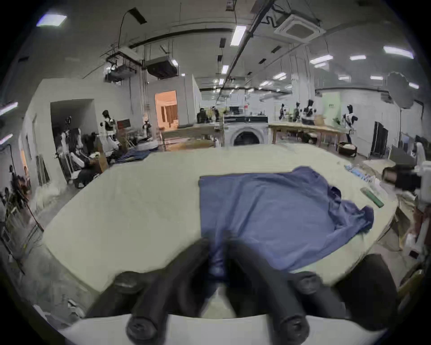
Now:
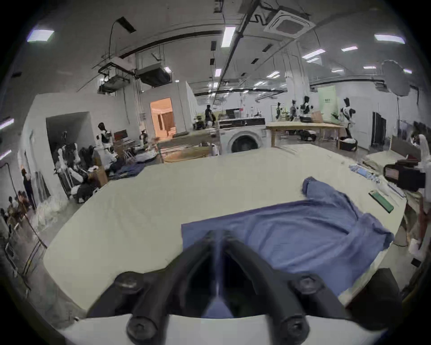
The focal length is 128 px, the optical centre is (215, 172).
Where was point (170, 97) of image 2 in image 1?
[176, 90]
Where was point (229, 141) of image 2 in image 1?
[232, 136]
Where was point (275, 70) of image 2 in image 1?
[282, 72]
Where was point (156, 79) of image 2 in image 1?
[163, 71]
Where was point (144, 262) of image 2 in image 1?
[153, 231]
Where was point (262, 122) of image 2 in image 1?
[265, 121]
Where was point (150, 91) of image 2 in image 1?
[156, 82]
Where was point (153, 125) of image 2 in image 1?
[156, 116]
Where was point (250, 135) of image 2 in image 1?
[252, 132]
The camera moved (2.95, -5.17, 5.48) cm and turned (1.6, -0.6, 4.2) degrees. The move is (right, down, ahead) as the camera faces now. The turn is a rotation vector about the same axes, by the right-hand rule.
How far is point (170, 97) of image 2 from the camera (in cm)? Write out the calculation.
In image 1: (176, 90)
Lens distortion: too large to triangulate
Depth: about 529.1 cm
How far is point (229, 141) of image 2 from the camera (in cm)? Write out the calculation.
In image 1: (232, 136)
Lens distortion: small
With the camera's turn undone = (232, 136) rotated by (-1.6, 0.6, -4.2) degrees = (231, 139)
Shift in x = 231 - 229 = 2 px, too small to triangulate
Depth: about 148.1 cm
